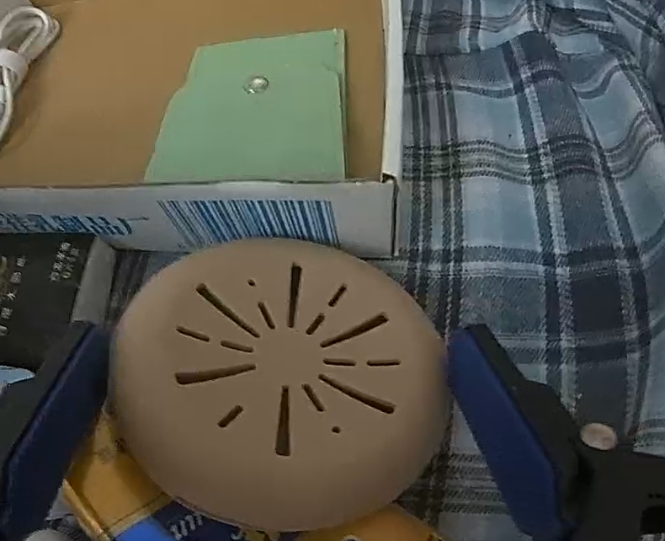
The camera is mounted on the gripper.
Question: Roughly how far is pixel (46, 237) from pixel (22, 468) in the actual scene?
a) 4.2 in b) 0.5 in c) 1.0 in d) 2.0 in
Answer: a

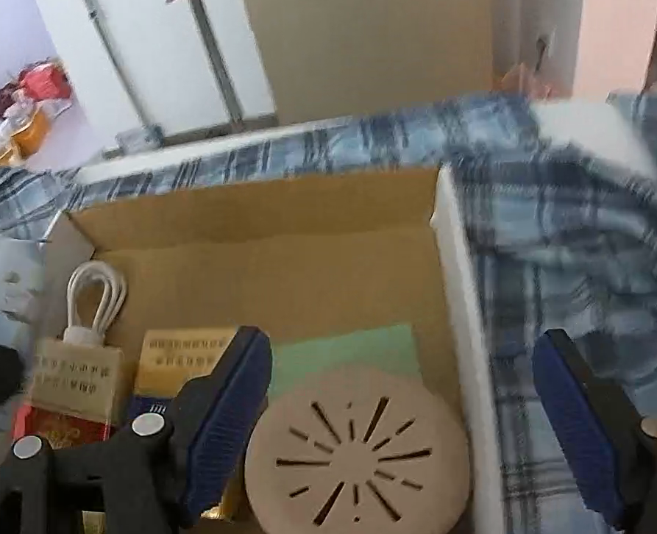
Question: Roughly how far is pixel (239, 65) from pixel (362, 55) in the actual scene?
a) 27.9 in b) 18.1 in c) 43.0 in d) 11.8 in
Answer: a

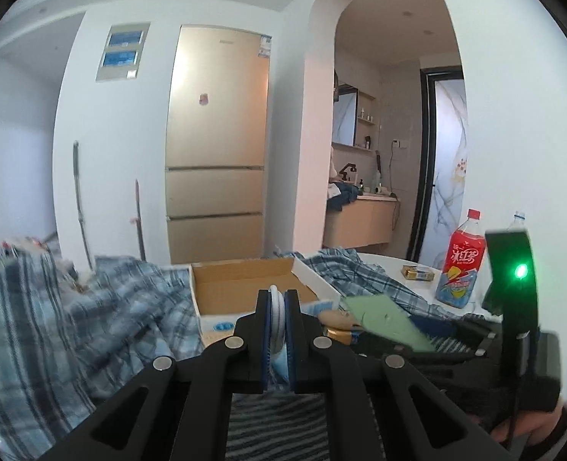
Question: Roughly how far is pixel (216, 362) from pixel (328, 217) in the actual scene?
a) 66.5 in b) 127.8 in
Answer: a

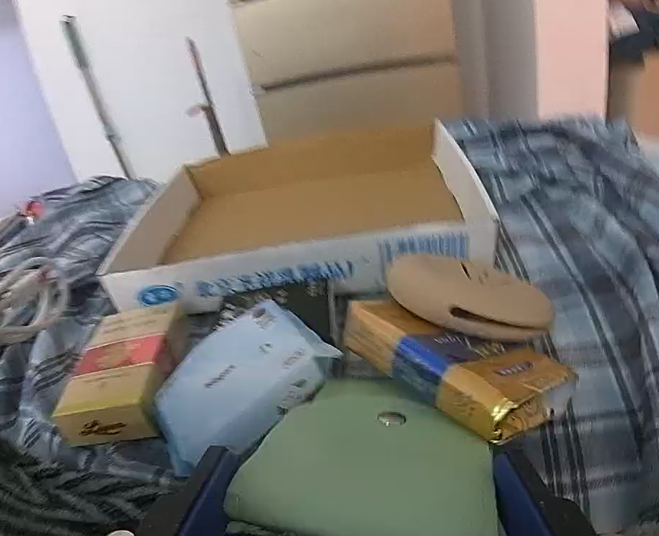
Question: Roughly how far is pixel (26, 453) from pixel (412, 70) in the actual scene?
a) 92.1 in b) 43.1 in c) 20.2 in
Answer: b

